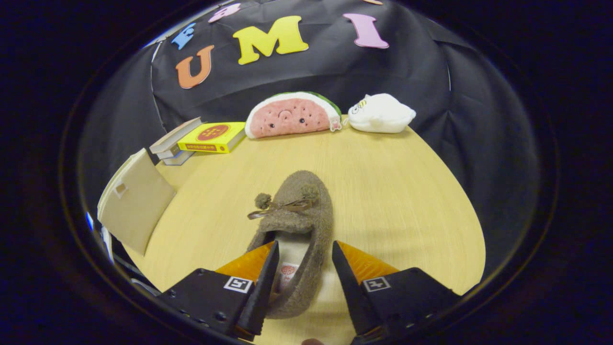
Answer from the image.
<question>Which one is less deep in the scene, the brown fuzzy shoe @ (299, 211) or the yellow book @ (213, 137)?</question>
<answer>The brown fuzzy shoe.</answer>
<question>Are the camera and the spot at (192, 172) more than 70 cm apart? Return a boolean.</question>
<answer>False</answer>
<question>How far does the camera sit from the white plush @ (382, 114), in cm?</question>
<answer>33.9 cm.</answer>
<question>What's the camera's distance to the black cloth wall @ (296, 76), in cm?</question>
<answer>56.4 cm.</answer>
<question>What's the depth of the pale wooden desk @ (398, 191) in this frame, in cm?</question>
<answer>22.0 cm.</answer>
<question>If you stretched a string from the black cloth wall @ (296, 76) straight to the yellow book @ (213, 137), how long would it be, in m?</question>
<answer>0.474 m.</answer>
